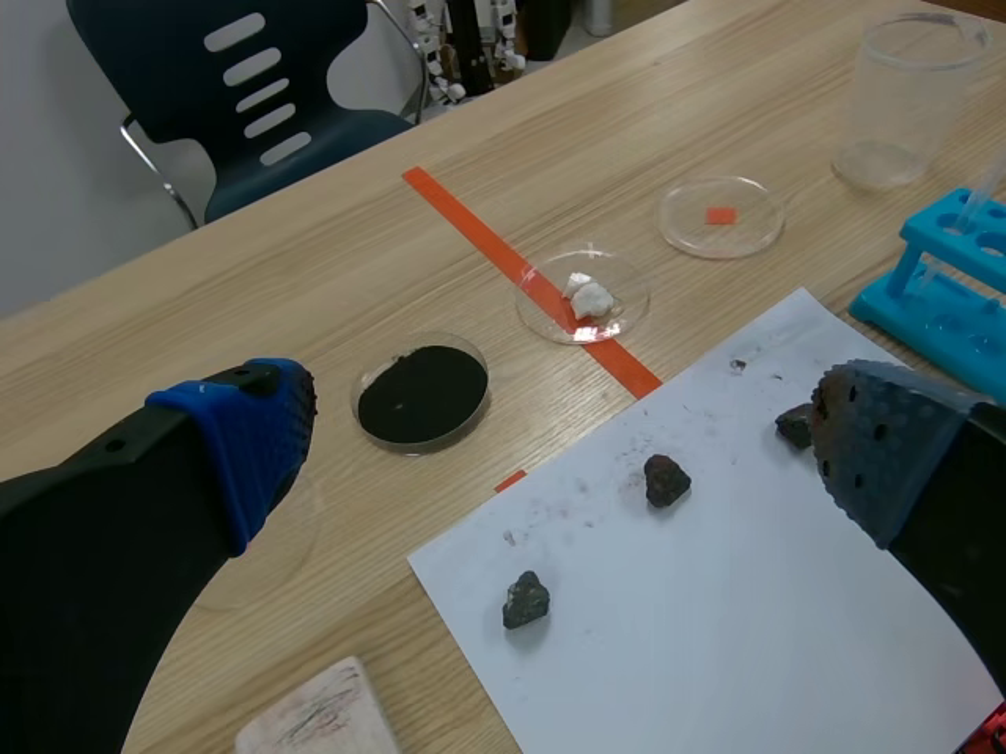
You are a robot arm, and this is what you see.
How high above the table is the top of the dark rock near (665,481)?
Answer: 1.5 centimetres.
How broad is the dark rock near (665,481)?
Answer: 2.2 centimetres.
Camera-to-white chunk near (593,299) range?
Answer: 41.2 centimetres.
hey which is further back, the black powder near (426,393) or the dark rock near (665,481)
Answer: The black powder.
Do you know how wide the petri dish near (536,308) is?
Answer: 9.1 centimetres.
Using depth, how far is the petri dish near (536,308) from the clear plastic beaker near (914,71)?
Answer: 28.2 centimetres.
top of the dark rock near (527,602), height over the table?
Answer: 1.6 centimetres.
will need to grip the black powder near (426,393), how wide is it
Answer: 7.9 centimetres.
